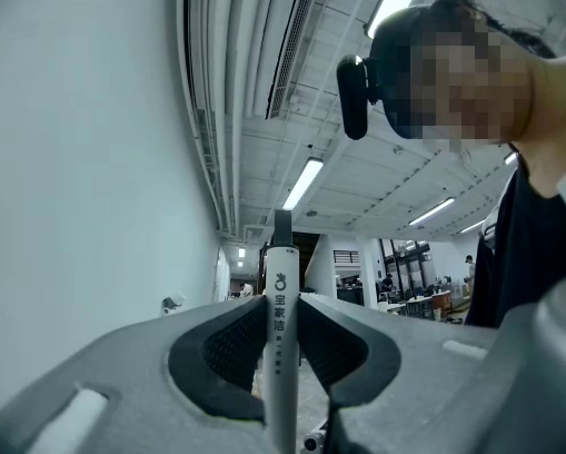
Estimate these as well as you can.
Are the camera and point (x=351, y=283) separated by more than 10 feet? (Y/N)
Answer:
Y
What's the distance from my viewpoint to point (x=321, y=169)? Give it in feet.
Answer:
7.1
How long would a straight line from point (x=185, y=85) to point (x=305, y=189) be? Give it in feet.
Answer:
5.9
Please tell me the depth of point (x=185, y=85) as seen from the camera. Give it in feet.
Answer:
3.0
